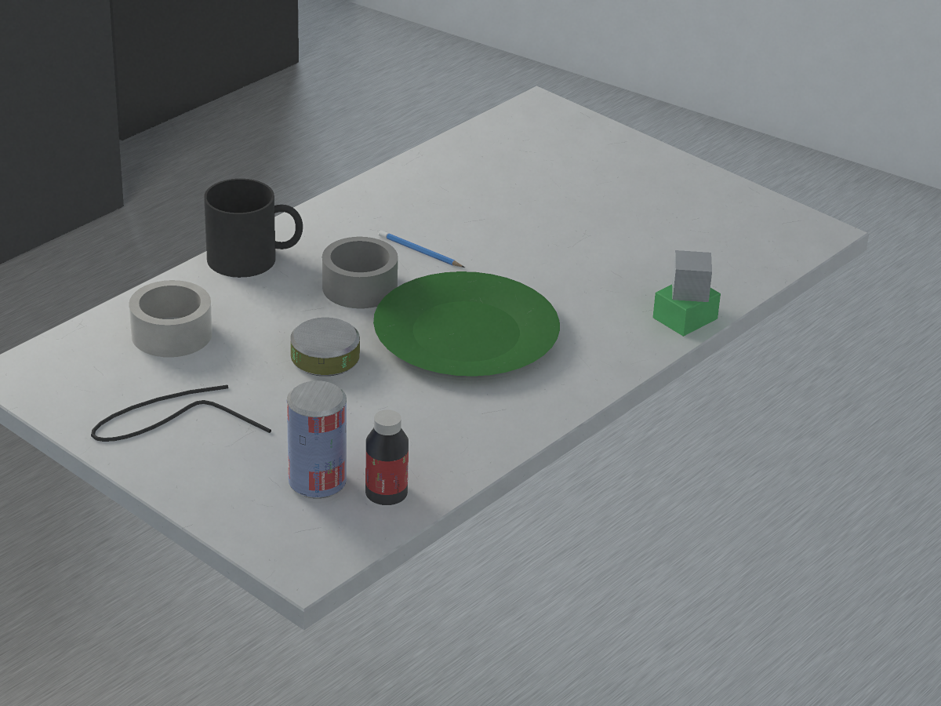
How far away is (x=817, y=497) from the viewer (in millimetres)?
3904

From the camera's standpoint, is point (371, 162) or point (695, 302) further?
point (371, 162)

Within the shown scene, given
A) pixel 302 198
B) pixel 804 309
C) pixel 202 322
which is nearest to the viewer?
pixel 202 322

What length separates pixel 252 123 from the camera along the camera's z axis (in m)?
5.004

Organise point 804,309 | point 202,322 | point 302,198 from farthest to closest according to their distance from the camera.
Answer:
point 302,198, point 804,309, point 202,322

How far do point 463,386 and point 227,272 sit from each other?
386 millimetres

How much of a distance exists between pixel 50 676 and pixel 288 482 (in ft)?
4.047

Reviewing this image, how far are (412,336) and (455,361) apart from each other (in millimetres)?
75

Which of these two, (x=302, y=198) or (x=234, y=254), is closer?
(x=234, y=254)

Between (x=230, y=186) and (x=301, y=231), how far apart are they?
0.112 metres

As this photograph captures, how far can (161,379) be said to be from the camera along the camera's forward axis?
2.546 meters

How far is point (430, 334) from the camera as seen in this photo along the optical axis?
2.637 meters

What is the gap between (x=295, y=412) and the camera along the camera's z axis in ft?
7.561

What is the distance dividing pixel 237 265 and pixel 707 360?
172.5 centimetres

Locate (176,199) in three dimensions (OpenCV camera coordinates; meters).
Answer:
(-0.658, -0.343, 4.705)

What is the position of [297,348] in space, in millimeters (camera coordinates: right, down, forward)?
(-210, -5, 2554)

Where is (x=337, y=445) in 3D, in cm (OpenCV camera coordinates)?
(-14.8, 10.3, 233.4)

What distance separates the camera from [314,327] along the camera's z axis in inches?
101.83

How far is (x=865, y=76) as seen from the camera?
4.827 m

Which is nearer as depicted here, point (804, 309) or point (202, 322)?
point (202, 322)

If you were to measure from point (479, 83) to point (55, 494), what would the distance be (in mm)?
1835

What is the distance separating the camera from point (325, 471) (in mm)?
2343

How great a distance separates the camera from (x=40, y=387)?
2.523 meters
